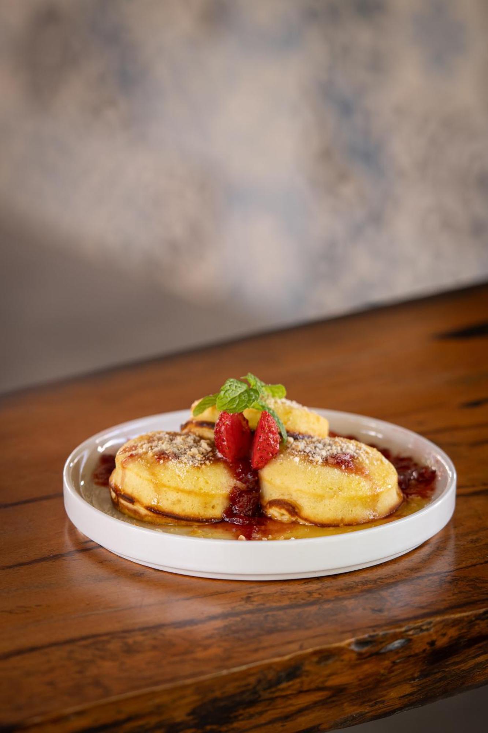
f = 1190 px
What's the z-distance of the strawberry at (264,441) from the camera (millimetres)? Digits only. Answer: 709
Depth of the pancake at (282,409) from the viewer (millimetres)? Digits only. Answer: 765
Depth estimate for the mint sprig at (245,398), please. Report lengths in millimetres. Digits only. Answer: 730
